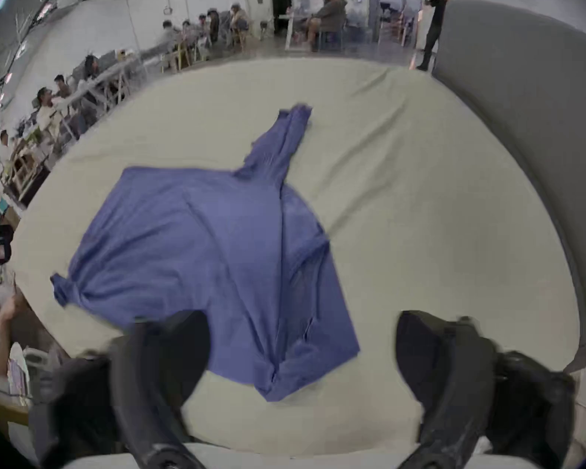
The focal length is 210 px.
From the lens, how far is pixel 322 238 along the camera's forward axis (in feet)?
0.910

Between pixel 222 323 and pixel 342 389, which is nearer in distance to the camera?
pixel 342 389

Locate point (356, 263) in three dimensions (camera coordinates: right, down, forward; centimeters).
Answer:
(8.3, 3.9, 27.1)

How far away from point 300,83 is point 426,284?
2.441 ft

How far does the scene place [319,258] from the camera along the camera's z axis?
0.875 feet

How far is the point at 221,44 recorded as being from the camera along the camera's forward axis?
2.962 metres

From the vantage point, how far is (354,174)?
14.09 inches

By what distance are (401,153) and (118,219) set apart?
0.608 metres

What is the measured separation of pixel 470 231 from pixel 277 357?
0.353 metres

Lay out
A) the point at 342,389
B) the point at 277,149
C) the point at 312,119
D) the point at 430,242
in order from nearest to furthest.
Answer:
the point at 342,389
the point at 430,242
the point at 277,149
the point at 312,119

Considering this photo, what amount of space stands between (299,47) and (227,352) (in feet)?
15.217

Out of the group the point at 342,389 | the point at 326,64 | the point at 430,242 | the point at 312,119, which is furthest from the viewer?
the point at 326,64

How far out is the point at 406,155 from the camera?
1.260 ft

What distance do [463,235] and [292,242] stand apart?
281mm

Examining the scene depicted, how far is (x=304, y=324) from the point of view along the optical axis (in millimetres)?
231

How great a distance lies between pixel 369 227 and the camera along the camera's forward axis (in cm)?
29.8

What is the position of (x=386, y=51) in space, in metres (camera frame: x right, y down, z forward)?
(2.223, -4.345, 3.406)

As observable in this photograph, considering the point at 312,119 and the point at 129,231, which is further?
the point at 312,119

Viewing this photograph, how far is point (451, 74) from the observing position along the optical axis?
0.612 metres

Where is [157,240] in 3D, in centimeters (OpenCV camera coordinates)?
(-21.9, 1.3, 29.9)

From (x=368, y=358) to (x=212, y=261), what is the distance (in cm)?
22.8

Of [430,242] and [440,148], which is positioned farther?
[440,148]

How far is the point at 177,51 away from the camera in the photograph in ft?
9.649
